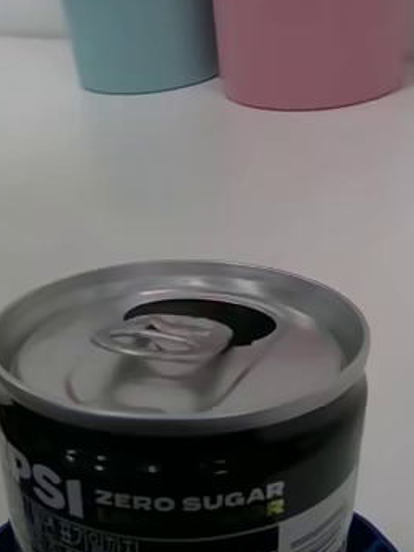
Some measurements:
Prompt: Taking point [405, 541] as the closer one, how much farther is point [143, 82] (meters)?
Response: 0.395

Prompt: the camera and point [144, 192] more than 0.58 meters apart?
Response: no

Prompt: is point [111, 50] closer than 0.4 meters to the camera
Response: no

